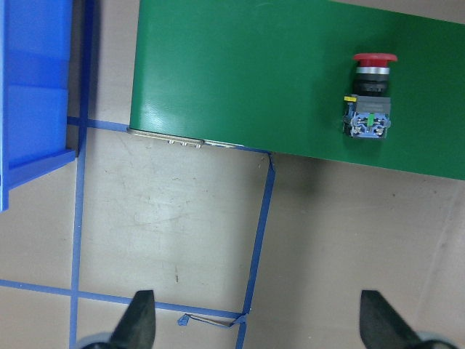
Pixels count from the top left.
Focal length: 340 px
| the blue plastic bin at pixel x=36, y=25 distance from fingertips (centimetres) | 32.2 |
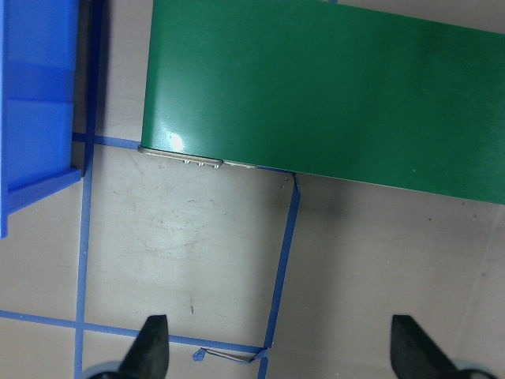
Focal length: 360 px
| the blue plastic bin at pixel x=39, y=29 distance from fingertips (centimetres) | 31.7 |
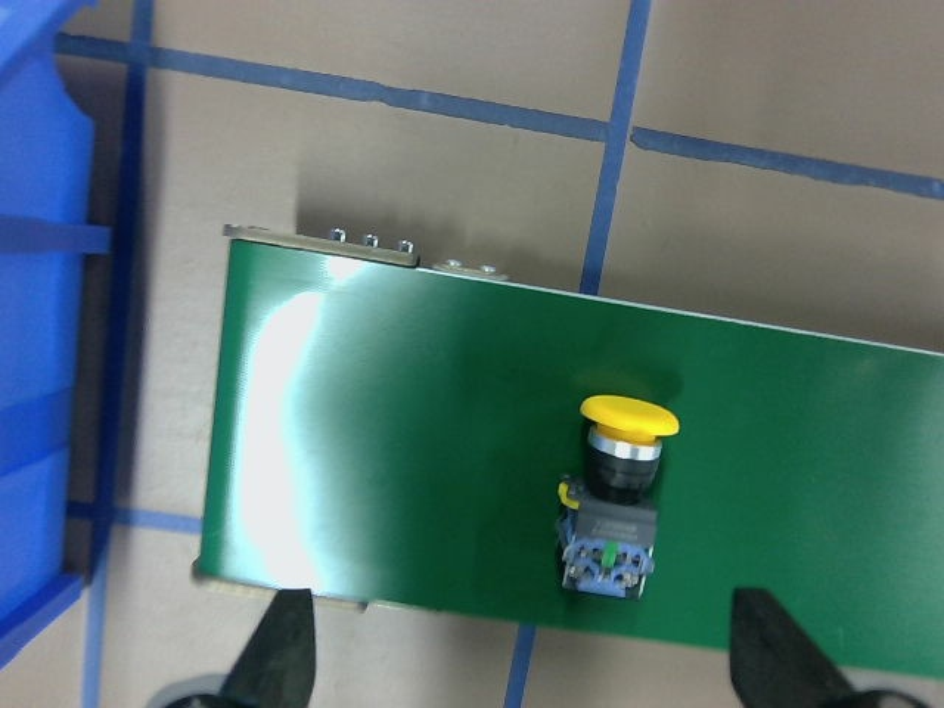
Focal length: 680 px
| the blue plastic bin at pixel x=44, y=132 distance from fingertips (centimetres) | 28.1 |
